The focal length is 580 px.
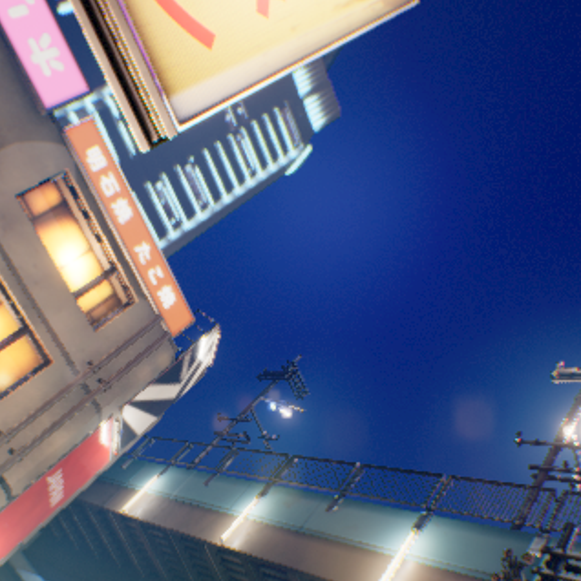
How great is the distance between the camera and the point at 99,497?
2019 centimetres

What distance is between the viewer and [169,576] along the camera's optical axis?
19206 millimetres

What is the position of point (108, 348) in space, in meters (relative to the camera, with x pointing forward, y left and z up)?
(14.57, 4.76, -1.51)

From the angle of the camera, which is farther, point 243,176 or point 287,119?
point 287,119

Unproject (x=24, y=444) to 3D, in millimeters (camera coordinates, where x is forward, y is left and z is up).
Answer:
(12460, 6224, -3587)

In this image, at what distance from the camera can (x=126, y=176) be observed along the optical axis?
49.3m

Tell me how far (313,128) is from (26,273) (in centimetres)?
5911

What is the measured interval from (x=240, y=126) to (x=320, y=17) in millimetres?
57304

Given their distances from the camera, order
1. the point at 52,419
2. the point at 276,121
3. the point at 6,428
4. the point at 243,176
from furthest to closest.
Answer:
the point at 276,121 > the point at 243,176 > the point at 52,419 > the point at 6,428

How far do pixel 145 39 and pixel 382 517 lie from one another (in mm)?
13307

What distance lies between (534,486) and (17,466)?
38.5 feet

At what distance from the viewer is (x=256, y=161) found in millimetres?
61726

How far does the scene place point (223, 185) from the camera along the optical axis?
5786cm

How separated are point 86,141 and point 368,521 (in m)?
11.8

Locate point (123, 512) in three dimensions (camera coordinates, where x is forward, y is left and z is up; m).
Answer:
(18.70, 5.80, -7.70)

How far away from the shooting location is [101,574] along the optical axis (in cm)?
2133

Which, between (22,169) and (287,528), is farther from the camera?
(287,528)

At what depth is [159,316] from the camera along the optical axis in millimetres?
15532

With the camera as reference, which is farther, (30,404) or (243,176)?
(243,176)

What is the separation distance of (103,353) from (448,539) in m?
9.32

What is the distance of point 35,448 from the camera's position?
12.7 metres

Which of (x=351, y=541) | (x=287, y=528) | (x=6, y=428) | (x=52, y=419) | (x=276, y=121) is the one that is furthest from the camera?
(x=276, y=121)

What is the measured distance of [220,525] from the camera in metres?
16.3
